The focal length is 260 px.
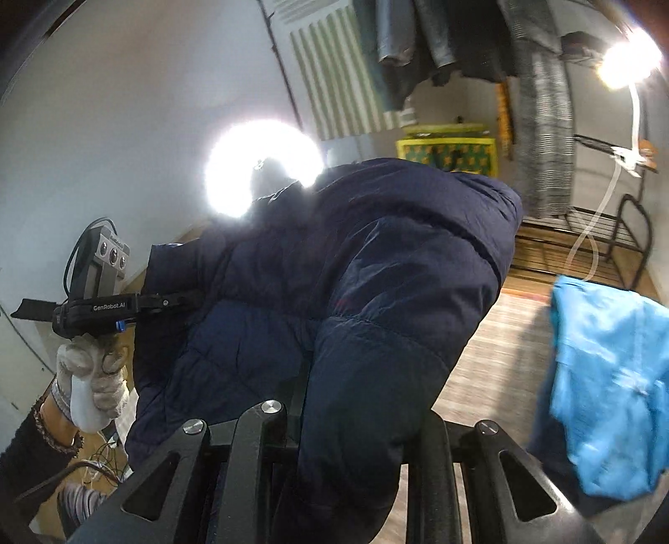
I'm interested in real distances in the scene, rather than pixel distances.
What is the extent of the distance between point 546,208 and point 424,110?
1.812ft

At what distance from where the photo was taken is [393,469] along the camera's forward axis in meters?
0.06

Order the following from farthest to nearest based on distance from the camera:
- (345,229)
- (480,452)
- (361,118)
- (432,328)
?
(361,118)
(345,229)
(432,328)
(480,452)

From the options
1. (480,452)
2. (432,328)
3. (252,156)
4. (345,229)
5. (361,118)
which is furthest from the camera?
(361,118)

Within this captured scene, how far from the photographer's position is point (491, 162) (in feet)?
2.06

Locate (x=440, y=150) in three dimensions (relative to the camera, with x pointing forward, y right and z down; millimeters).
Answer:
(696, 339, -454)

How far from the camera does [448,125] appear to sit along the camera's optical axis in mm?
713

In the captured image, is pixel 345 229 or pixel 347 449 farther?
pixel 345 229

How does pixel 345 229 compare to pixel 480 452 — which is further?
pixel 345 229

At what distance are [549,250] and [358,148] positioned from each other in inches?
39.47

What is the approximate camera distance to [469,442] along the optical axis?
6.1cm

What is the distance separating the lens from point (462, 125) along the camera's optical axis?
680mm

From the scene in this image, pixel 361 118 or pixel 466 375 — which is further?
pixel 361 118

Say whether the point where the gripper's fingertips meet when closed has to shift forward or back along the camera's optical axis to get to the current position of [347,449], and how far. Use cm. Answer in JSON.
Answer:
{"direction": "back", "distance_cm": 6.7}

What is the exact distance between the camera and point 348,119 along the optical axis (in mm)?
830

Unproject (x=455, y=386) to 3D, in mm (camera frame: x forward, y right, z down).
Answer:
(285, 151, 121)

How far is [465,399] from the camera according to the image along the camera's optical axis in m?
0.27

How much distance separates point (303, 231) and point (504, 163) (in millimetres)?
810

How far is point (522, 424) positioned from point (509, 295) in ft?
0.77

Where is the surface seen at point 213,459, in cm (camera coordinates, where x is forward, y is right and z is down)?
(5.8, -3.6, 5.0)

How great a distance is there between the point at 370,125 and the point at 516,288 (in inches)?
32.39

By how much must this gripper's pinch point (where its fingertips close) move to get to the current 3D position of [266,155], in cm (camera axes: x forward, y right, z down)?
(45.2, -18.2, -38.5)

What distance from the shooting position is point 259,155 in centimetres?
57.7

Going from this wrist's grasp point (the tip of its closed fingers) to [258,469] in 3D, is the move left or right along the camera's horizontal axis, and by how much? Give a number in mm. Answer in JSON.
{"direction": "left", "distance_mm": 20}

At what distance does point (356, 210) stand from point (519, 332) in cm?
33.6

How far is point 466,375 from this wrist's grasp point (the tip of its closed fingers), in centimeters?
24.4

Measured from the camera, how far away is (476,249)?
0.330 ft
